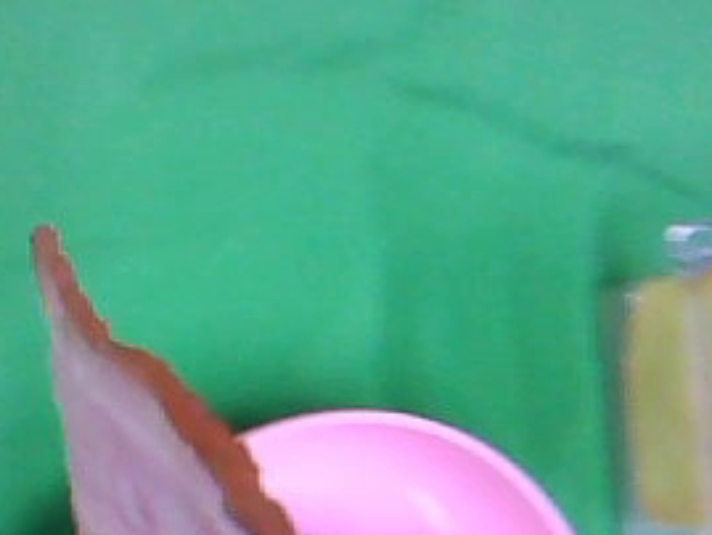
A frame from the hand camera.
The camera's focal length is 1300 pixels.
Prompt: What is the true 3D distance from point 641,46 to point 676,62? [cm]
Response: approx 1.9 cm

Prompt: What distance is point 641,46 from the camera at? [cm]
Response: Approximately 49.7 cm.

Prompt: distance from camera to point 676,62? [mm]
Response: About 508 mm.

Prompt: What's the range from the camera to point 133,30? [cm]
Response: Close to 36.3 cm.

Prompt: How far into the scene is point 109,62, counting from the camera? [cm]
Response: About 35.7 cm from the camera.

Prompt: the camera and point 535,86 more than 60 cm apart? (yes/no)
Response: No

